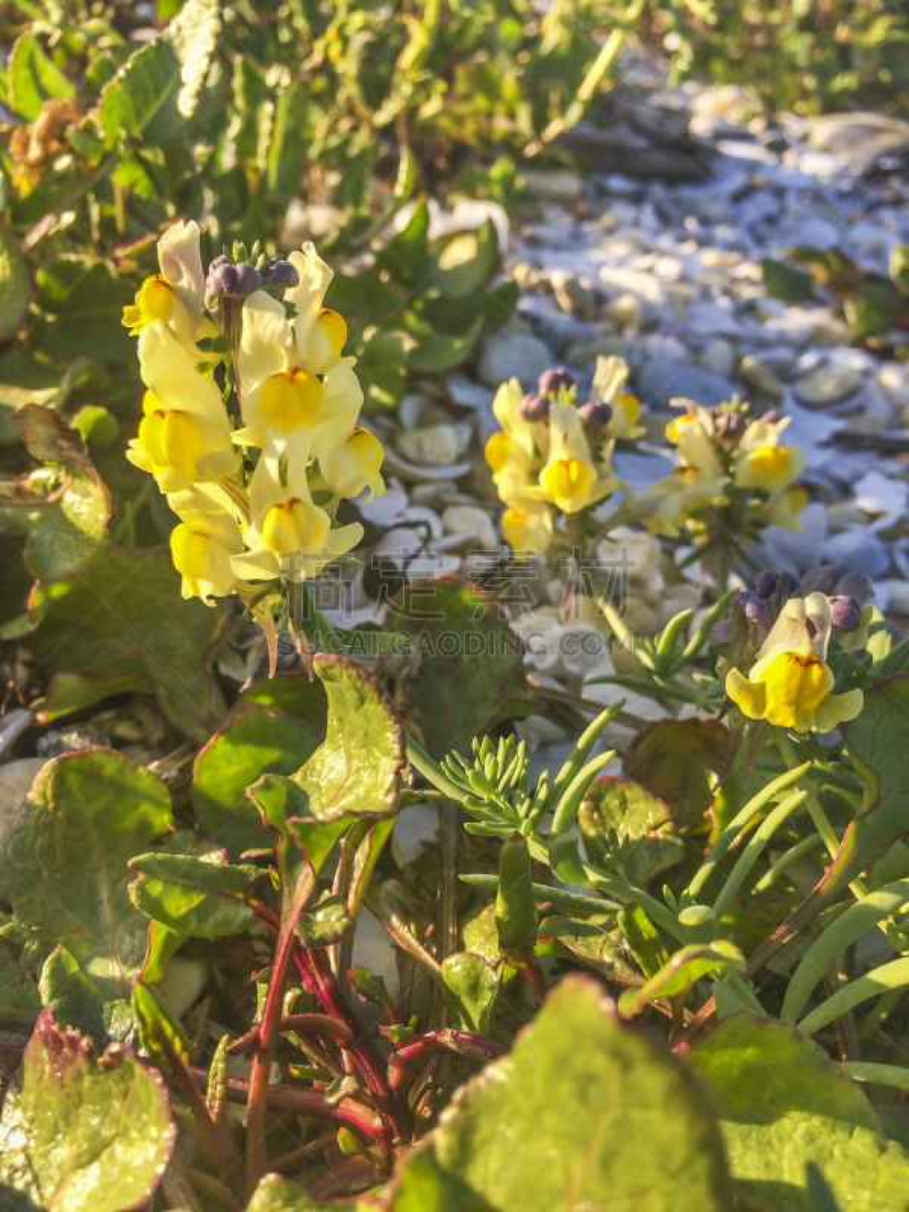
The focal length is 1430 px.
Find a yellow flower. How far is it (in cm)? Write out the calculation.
Position in the image: (179, 418)
Edge pixels: (156, 324), (194, 479)
Size in pixels = √((194 - 156)² + (479 - 324)²) = 160 px
Real size ≈ 2.4 cm
Distance from the camera = focal length × real size / size in pixels = 1430 × 2.4 / 160 = 21.4 cm
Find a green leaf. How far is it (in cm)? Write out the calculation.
Position in the image: (129, 641)
Edge pixels: (35, 602), (220, 693)
Size in pixels = √((220 - 35)² + (693 - 602)²) = 206 px
Real size ≈ 4.1 cm
Distance from the camera = focal length × real size / size in pixels = 1430 × 4.1 / 206 = 28.5 cm
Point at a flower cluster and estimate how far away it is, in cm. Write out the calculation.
Position in the image: (247, 417)
Edge pixels: (193, 223), (259, 614)
Size in pixels = √((259 - 193)² + (614 - 223)²) = 397 px
Real size ≈ 6.2 cm
Distance from the camera = focal length × real size / size in pixels = 1430 × 6.2 / 397 = 22.3 cm
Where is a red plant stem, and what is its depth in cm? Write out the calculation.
Position in the image: (273, 1029)
Edge pixels: (249, 1193), (306, 865)
Size in pixels = √((306 - 249)² + (1193 - 865)²) = 333 px
Real size ≈ 5.0 cm
Distance from the camera = focal length × real size / size in pixels = 1430 × 5.0 / 333 = 21.5 cm
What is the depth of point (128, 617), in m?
0.29
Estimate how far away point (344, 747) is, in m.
0.23
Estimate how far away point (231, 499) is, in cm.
23.2
